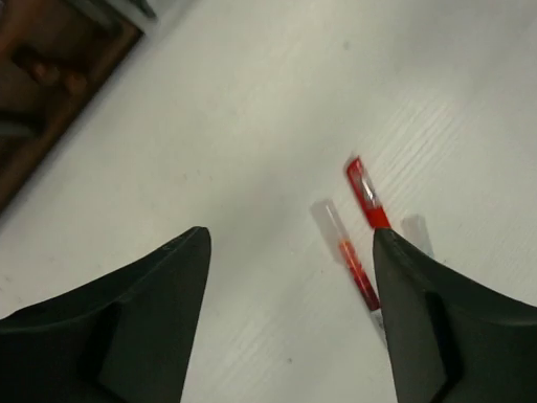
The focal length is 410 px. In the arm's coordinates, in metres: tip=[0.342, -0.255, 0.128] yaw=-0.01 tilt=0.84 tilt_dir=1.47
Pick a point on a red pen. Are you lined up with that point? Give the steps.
Red pen: at (358, 176)
Spot straight below the gripper: (279, 205)
Offset right in the picture ~ 0.054 m
Offset up in the picture ~ 0.020 m
Picture right, in the arm's axes = (cos(yaw), sin(yaw)) = (cos(-0.01), sin(-0.01)) = (1.000, -0.010)
Picture up, in the arm's axes = (-sin(yaw), cos(yaw)) = (0.010, 1.000)
Move = offset right * picture right + offset up * picture up = 0.054 * (1.000, -0.010) + 0.020 * (0.010, 1.000) = (0.054, 0.019) m
New position = tip + move = (0.342, -0.255) + (0.054, 0.019) = (0.396, -0.236) m
Length of the move = sqrt(0.054**2 + 0.019**2) = 0.057 m
Lined up (within 0.02 m)? 0.057 >= 0.02, so no
